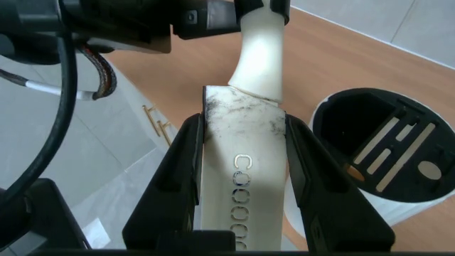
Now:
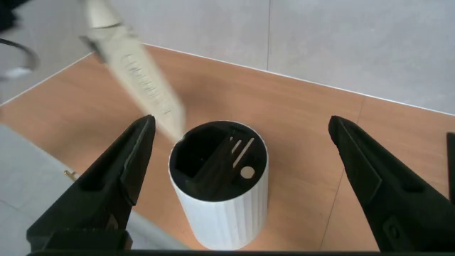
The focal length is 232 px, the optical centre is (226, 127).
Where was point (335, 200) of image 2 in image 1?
out of view
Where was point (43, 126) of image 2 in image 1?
[127, 56]
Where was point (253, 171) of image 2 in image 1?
[439, 171]
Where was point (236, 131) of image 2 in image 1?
[408, 108]
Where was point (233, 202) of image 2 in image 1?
[407, 206]
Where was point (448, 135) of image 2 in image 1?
out of view
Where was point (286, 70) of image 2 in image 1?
[421, 45]
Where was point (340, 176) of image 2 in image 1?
out of view
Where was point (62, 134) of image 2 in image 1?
[146, 67]
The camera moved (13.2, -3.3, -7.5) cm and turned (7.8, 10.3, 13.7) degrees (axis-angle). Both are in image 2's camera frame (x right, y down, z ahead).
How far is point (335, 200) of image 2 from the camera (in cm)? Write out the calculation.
In image 1: out of view, so can't triangulate
Depth ≈ 47.7 cm
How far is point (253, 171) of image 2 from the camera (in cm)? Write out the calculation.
In image 1: (439, 171)
Lens distortion: small
Without the rotation = (439, 171) rotated by (-7.8, -10.3, -13.7) degrees = (383, 154)
Shift in x = 383 - 253 = 130 px
Pixels from centre = 383 - 226 = 157 px
Depth = (focal length × move right - pixels from centre × move ahead) / shift = (232 × 13.2 - 157 × (-7.5)) / 130 = (3062.4 - (-1177.5)) / 130 = 4239.9 / 130 = 32.6 cm
